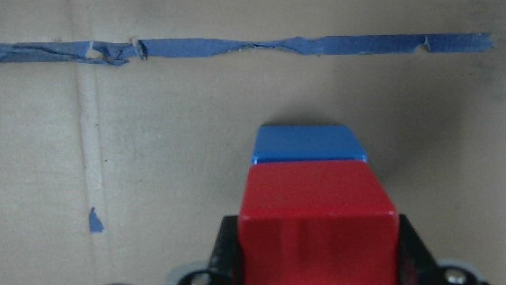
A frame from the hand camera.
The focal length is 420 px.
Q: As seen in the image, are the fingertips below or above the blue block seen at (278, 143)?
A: below
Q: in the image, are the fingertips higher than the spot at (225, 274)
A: yes
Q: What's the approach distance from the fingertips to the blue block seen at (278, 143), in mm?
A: about 41 millimeters
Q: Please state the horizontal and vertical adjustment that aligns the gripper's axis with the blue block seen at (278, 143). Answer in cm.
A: left by 1.4 centimeters, up by 2.7 centimeters
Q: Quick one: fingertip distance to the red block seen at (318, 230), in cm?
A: about 3.5 centimeters
